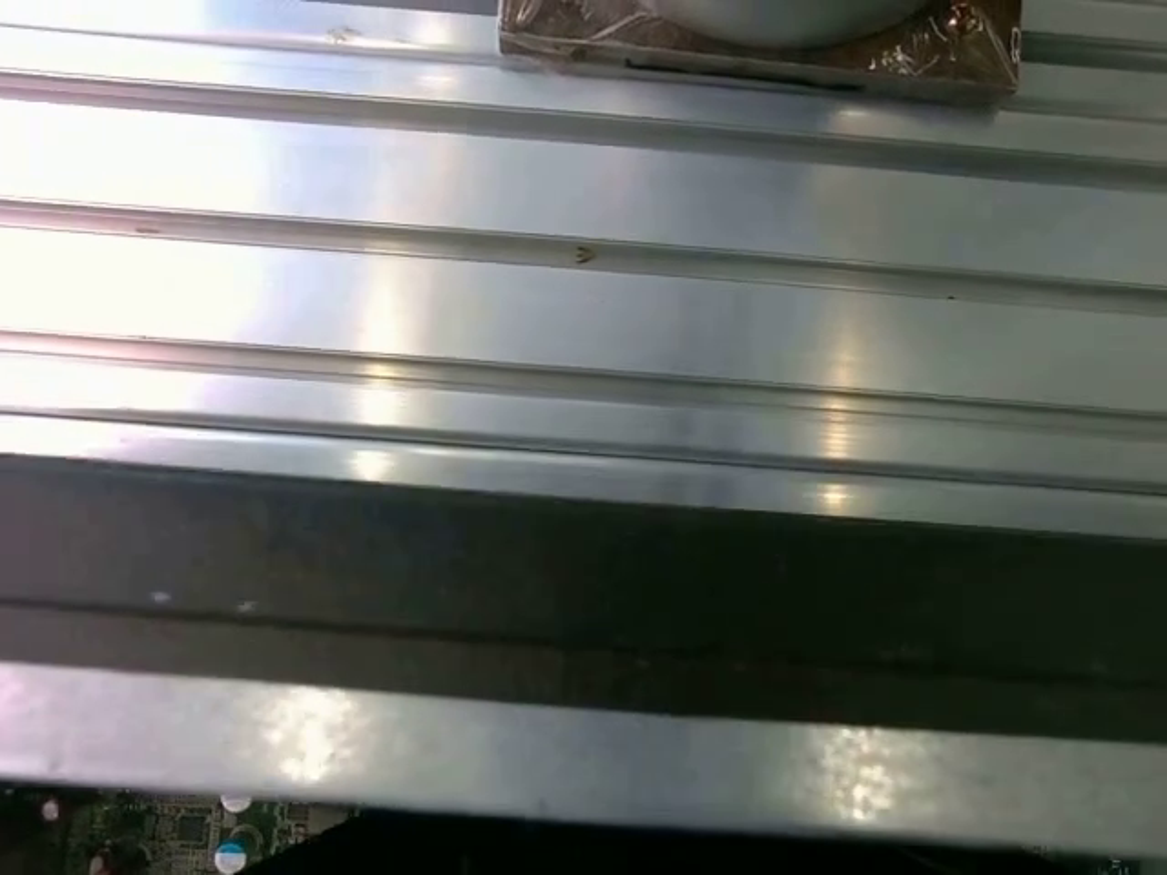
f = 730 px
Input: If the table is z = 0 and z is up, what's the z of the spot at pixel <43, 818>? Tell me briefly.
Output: Its height is 3.6cm.
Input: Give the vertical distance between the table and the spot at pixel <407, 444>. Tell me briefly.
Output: Its height is 0.0cm.
